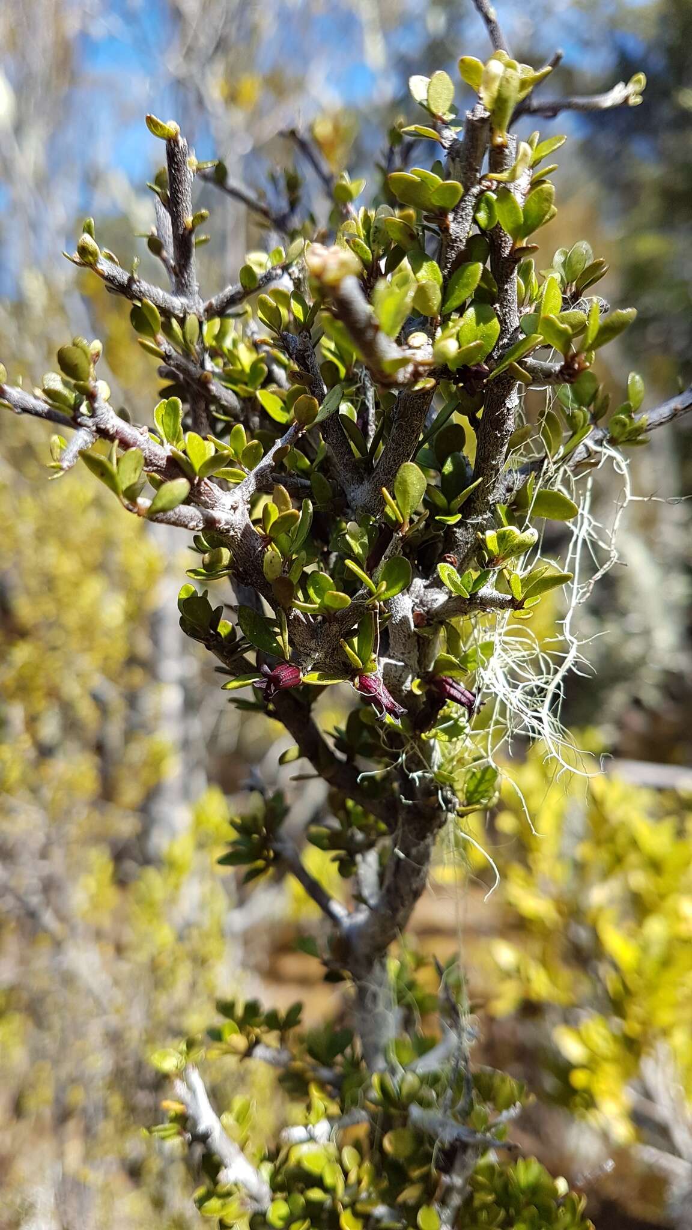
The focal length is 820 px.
Of the thin twig at (219,1139) and the grey bark branch at (181,219), the one in front from the camera's view is the grey bark branch.
A straight line from the grey bark branch at (181,219) to the thin twig at (219,1139) would be 23.4 cm long.
The overall length of the thin twig at (219,1139) works out to 4.3 cm.
The longest visible dimension of the grey bark branch at (181,219) is 3.7 cm.
